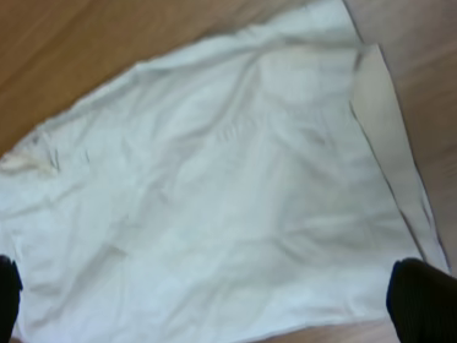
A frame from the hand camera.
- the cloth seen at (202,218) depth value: 38.4 cm
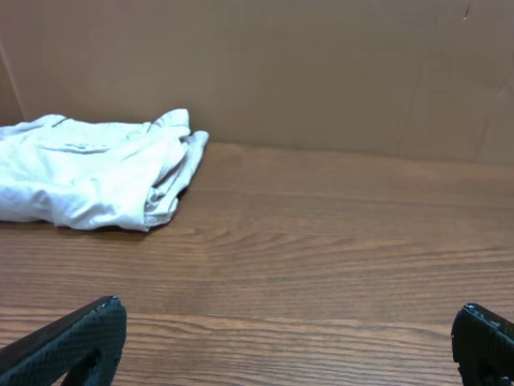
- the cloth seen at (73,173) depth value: 40.2 cm
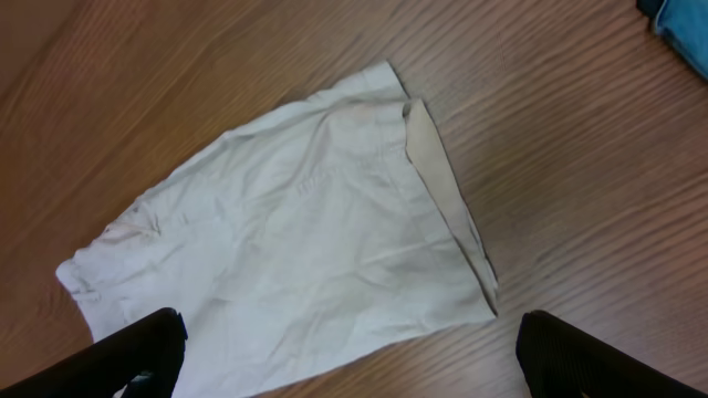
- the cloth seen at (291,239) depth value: 39.8 cm
